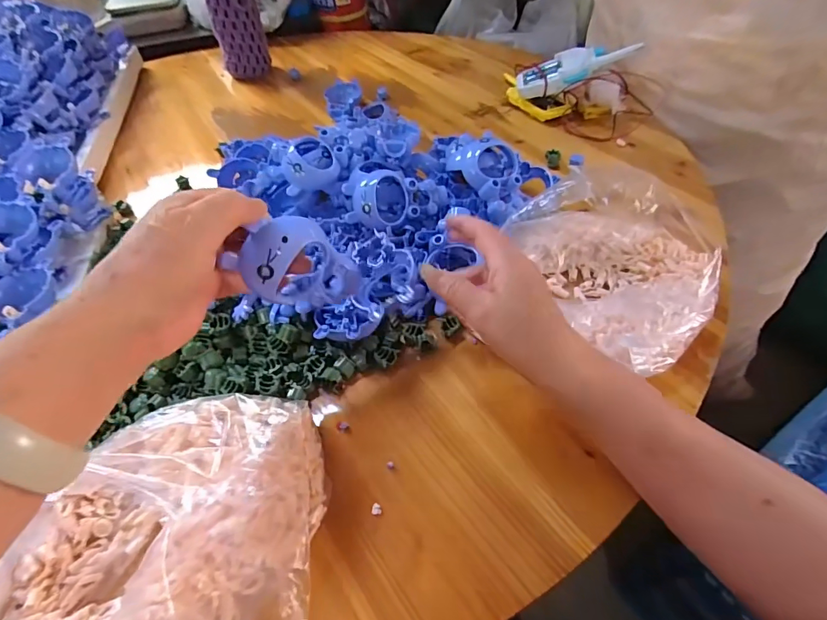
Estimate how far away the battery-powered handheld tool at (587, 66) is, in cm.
62.6
